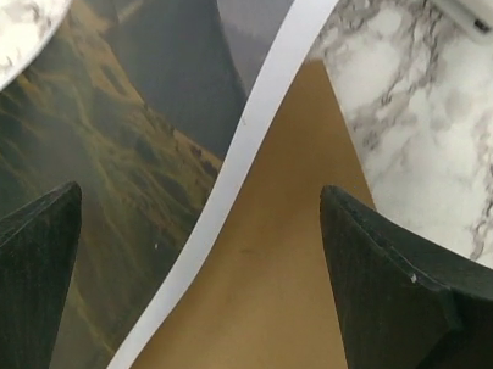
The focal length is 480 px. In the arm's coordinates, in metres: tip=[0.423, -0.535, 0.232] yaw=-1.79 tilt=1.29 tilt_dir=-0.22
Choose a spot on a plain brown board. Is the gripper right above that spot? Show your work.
Plain brown board: at (248, 350)
Going straight down, the gripper lands at: (216, 279)
Offset right in the image ≈ 0.020 m
Offset up in the image ≈ -0.046 m
Image right, in the arm's axes = (cos(yaw), sin(yaw)) = (cos(-1.79), sin(-1.79)) = (-0.217, -0.976)
Image up, in the arm's axes = (-sin(yaw), cos(yaw)) = (0.976, -0.217)
Move = offset right * image right + offset up * image up = 0.020 * (-0.217, -0.976) + (-0.046) * (0.976, -0.217) = (-0.049, -0.010) m
Target = tip + move = (0.423, -0.535) + (-0.049, -0.010) = (0.374, -0.545) m
Length of the move = sqrt((-0.049)^2 + (-0.010)^2) = 0.050 m
Lined up (within 0.02 m)? 0.050 >= 0.02, so no
